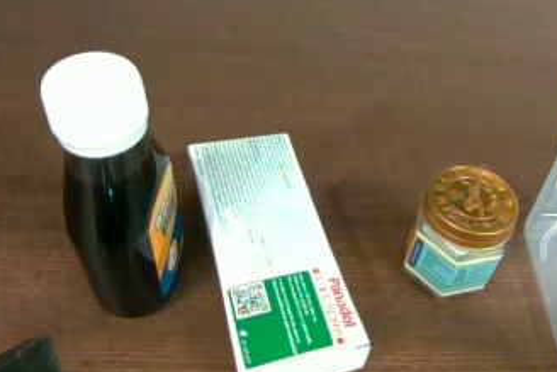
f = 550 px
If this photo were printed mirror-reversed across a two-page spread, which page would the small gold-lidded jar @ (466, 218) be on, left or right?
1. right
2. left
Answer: 2
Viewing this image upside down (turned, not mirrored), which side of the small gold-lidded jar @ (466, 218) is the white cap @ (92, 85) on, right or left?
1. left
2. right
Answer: 2
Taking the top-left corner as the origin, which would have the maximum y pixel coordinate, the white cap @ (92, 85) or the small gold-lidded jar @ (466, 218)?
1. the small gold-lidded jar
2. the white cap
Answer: 1
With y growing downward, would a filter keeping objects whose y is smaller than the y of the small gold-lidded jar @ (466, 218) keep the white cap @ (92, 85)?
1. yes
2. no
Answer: 1
